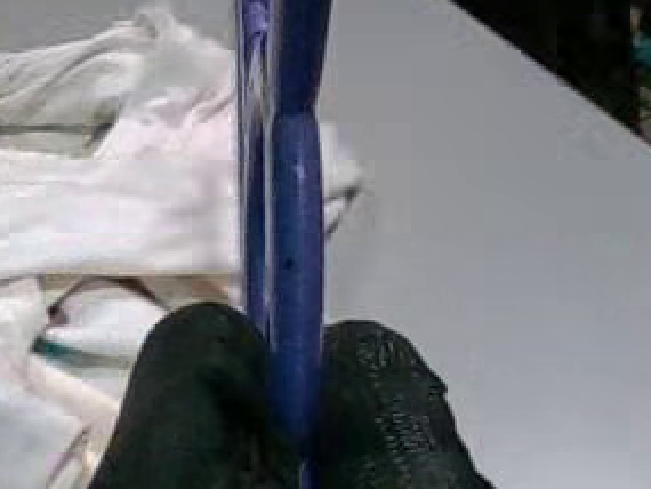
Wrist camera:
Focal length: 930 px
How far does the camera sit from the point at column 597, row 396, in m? 0.353 m.
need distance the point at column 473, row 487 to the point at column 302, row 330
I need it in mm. 21 mm.
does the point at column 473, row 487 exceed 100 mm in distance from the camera No.
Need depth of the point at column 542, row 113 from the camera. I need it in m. 0.609 m.
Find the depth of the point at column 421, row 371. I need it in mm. 83 mm.
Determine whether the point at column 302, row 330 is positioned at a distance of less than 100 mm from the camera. Yes.
